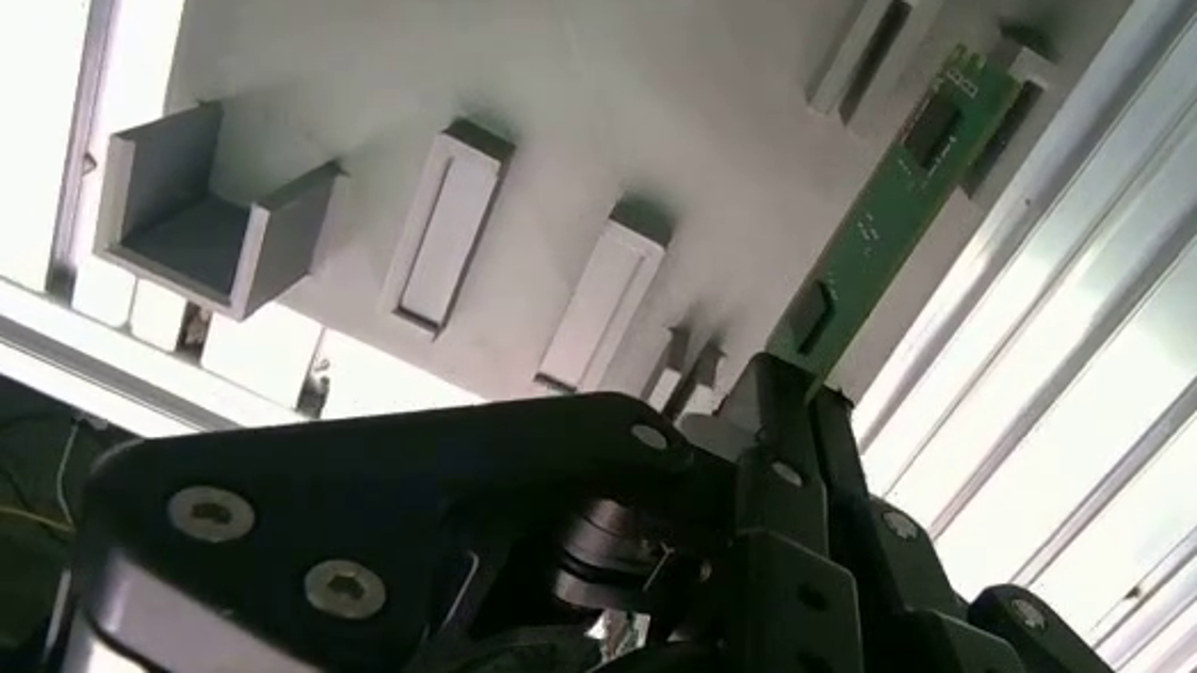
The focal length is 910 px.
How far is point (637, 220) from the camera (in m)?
0.25
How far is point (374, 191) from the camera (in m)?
0.25
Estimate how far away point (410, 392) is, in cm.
28.8
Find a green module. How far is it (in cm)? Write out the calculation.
Position in the image: (966, 106)
Edges: (796, 365), (992, 64)
Apparent size = √((992 − 796)² + (365 − 64)²) = 359 px
True size ≈ 5.9 cm
Distance from the camera = focal length × true size / apparent size = 910 × 5.9 / 359 = 15.0 cm
